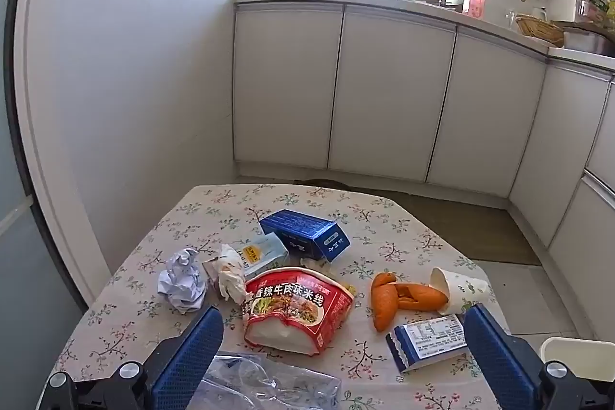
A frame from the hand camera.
At full length, the dark blue toothpaste box measures close to 5 inches.
The distance from the dark blue toothpaste box seen at [309, 236] to the paper cup seen at [464, 290] is 9 inches.
